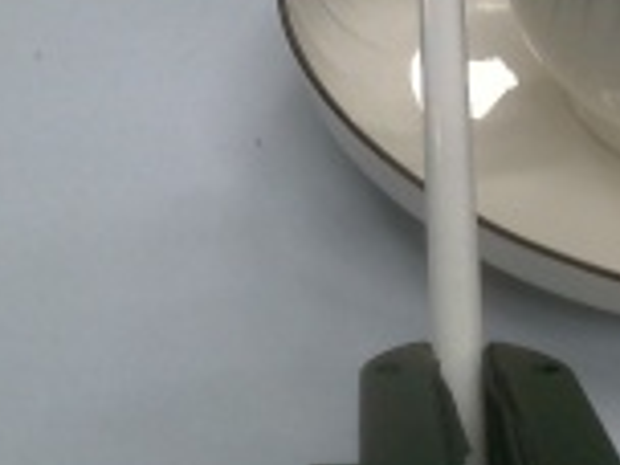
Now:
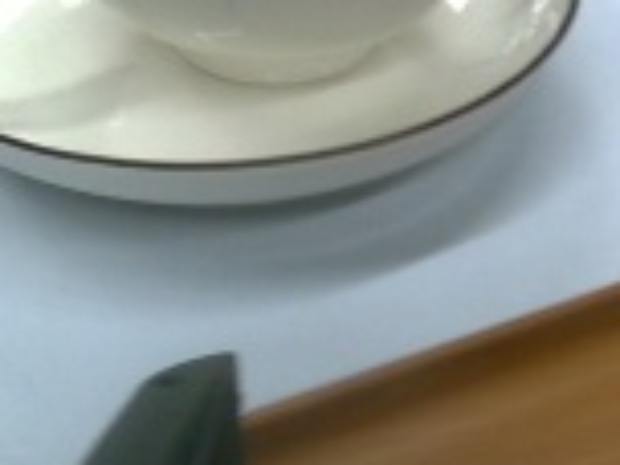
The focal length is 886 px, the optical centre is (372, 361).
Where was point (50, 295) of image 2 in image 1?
hidden
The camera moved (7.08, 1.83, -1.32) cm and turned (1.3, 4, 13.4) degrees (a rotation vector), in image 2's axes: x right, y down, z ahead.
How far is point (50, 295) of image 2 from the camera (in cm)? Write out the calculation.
Same point in image 1: hidden, so can't triangulate
Estimated depth ≈ 18.7 cm
